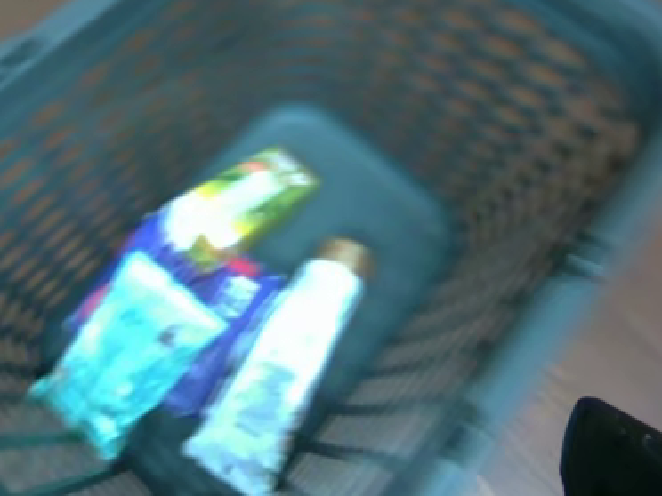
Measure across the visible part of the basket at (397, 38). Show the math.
Actual size ≈ 29.4 cm
Edge pixels: (3, 44), (517, 402)
Size in the image = √((517 − 3)² + (402 − 44)²) = 626 px
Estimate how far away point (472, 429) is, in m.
0.23
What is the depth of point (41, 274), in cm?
43.1
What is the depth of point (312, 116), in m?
0.58
